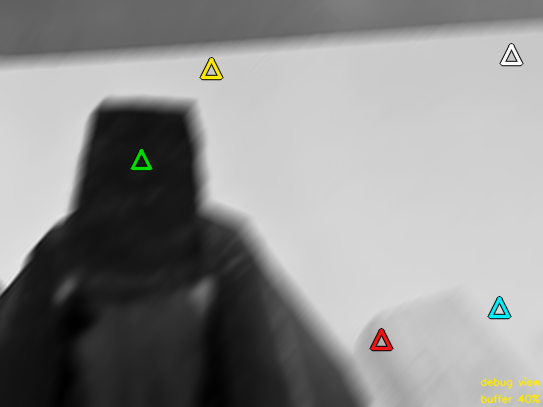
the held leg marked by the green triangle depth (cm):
6.8
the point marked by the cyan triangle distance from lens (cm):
21.2
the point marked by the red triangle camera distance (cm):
17.6
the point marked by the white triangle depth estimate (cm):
38.4
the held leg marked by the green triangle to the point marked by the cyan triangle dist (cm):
17.9
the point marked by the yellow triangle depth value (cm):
35.1
